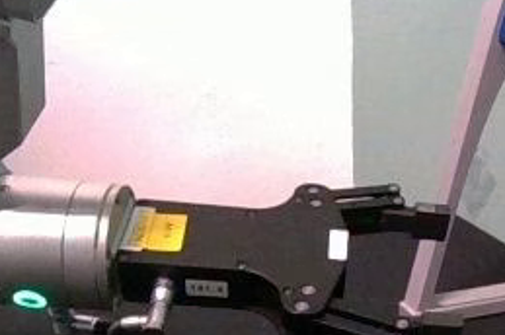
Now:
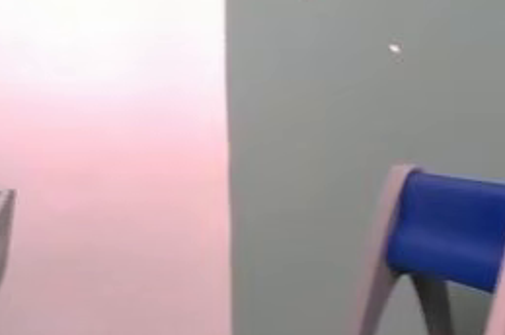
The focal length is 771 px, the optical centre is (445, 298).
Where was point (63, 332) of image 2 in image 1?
[190, 145]
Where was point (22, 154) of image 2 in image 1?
out of view
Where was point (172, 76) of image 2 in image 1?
out of view
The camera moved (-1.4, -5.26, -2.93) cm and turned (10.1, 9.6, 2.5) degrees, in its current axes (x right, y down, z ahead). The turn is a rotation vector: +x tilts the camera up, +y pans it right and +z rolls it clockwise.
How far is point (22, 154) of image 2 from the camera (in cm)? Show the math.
In image 1: out of view, so can't triangulate
Estimated depth ≈ 91.2 cm
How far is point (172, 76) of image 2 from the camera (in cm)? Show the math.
In image 1: out of view, so can't triangulate
Estimated depth ≈ 96.8 cm
